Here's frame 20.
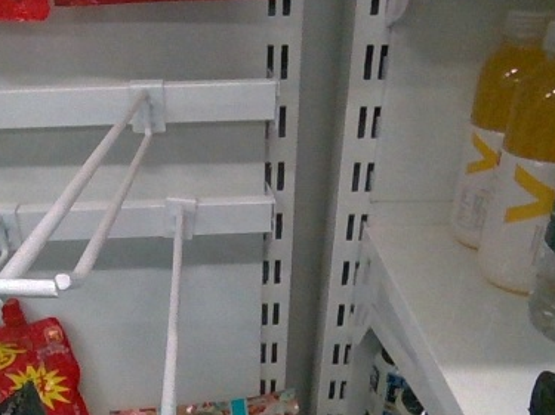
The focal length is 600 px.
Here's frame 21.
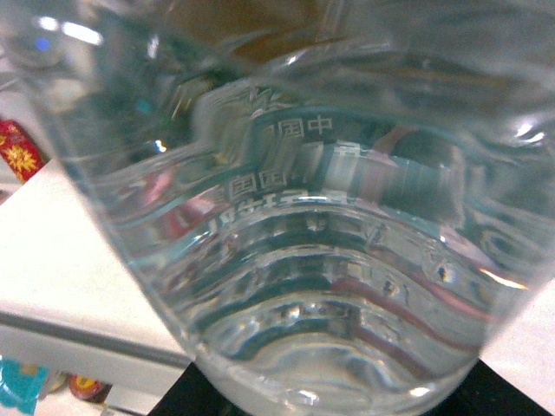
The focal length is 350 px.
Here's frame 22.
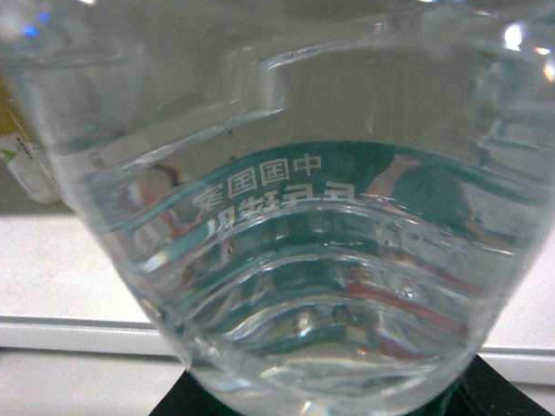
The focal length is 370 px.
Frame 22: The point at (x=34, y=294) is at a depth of 35.8 centimeters.
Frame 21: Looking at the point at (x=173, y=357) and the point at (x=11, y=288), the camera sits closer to the point at (x=173, y=357).
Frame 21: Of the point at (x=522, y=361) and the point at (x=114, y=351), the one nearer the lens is the point at (x=522, y=361).
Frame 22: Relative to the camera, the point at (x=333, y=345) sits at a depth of 8.7 centimeters.
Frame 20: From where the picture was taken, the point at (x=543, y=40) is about 40.7 centimeters away.
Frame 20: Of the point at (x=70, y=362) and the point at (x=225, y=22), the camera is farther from the point at (x=70, y=362).
